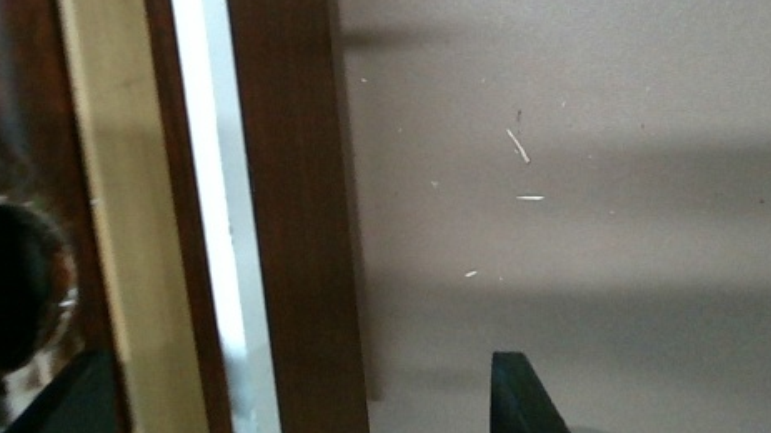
The fingertips will meet the white handle seen at (213, 200) after a gripper-frame move of 0.022 meters to the left, 0.043 meters up and 0.001 meters forward.
